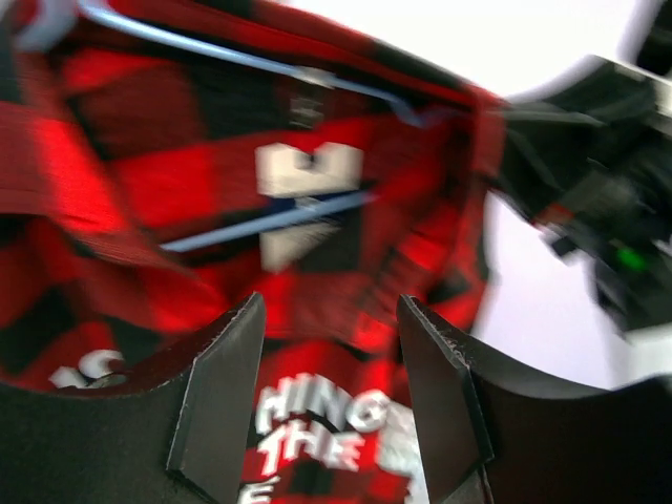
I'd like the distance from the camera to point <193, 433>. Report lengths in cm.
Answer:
7.8 cm
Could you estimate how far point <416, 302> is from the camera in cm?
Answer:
13.8 cm
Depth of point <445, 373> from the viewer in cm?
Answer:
9.2 cm
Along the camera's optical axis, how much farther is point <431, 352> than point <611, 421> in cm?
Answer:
6.4 cm
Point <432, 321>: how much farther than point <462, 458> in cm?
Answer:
3.6 cm
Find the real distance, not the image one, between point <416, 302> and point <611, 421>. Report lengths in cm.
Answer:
9.6 cm
